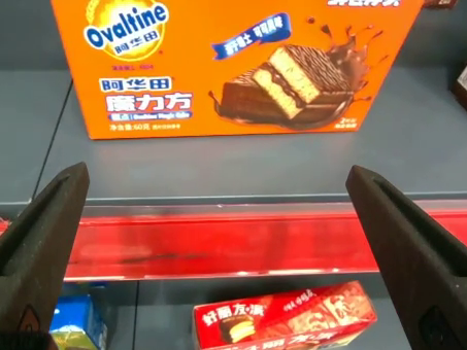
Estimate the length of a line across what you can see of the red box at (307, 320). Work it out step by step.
Actual size ≈ 24.5 cm
Edges: (196, 338), (373, 310)
Size in pixels = sqrt((373 - 196)^2 + (338 - 310)^2) = 179 px
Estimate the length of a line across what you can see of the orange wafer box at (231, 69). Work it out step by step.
Actual size ≈ 18.1 cm
Edges: (70, 69), (389, 69)
Size in pixels = 389 - 70 = 319 px
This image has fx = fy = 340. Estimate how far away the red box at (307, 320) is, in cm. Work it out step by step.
Depth = focal length * actual size / size in pixels = 340 * 24.5 / 179 = 46.5 cm
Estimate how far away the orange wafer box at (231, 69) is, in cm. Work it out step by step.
Depth = focal length * actual size / size in pixels = 340 * 18.1 / 319 = 19.3 cm
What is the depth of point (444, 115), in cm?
24.4
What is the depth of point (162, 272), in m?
0.203
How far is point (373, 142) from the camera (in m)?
0.226
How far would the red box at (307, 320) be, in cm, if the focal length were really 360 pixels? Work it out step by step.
Depth = focal length * actual size / size in pixels = 360 * 24.5 / 179 = 49.3 cm
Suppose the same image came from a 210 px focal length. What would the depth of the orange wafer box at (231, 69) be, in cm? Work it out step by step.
Depth = focal length * actual size / size in pixels = 210 * 18.1 / 319 = 11.9 cm
